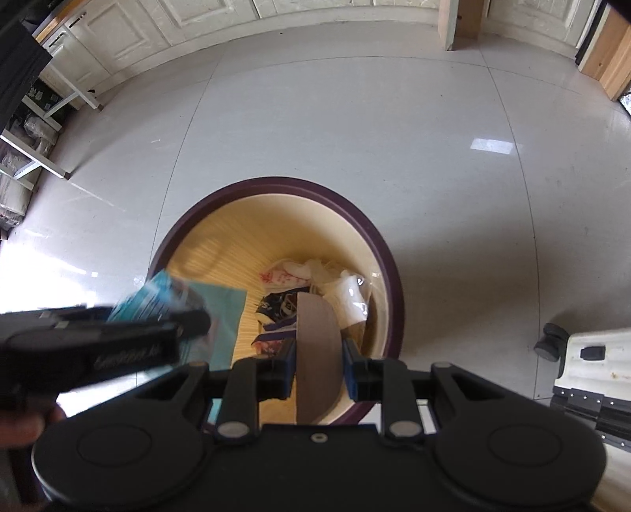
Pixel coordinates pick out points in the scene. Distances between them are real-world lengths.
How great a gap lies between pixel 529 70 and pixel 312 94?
622 millimetres

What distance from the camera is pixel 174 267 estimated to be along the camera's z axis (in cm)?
27.9

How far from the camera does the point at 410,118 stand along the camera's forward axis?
1.748ft

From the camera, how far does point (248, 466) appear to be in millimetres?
46

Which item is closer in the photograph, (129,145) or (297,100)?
(297,100)

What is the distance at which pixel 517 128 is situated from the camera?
486 mm

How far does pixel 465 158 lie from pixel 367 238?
1.347 feet

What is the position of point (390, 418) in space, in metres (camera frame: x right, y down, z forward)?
(0.016, 0.034, 0.062)

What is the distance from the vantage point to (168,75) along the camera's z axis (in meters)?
0.747

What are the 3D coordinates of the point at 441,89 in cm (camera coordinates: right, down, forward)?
(27.2, -42.2, 53.8)

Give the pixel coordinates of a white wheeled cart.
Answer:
(592, 366)

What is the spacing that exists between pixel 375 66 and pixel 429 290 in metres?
0.554

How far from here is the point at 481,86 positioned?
523 millimetres

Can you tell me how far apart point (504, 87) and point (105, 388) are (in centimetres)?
122.7

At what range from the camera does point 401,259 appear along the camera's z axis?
475mm

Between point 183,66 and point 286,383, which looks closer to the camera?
point 286,383

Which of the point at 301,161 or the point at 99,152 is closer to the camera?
the point at 301,161

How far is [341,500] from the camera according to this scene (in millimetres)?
38
